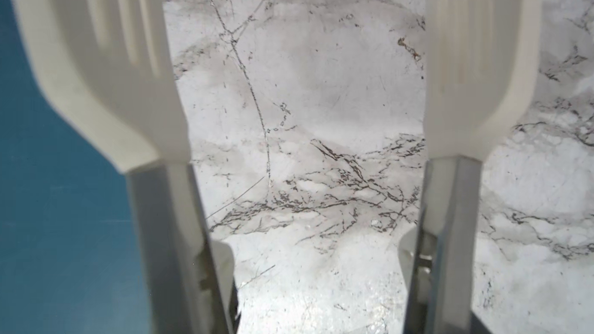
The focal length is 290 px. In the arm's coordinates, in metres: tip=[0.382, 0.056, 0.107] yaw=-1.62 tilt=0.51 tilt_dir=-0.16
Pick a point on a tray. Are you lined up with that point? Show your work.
Tray: at (1, 189)
Where the gripper would land: (321, 213)
Error right in the picture ~ -0.190 m
Error up in the picture ~ 0.018 m
Picture right, in the arm's axes = (cos(yaw), sin(yaw)) = (cos(-1.62), sin(-1.62)) = (-0.049, -0.999)
Picture up, in the arm's axes = (-sin(yaw), cos(yaw)) = (0.999, -0.049)
Move = error right * picture right + error up * picture up = -0.190 * (-0.049, -0.999) + 0.018 * (0.999, -0.049) = (0.027, 0.189) m
New position = tip + move = (0.382, 0.056) + (0.027, 0.189) = (0.409, 0.245) m
Distance to move = sqrt(0.027**2 + 0.189**2) = 0.191 m
Lined up (within 0.02 m)? 0.191 >= 0.02, so no
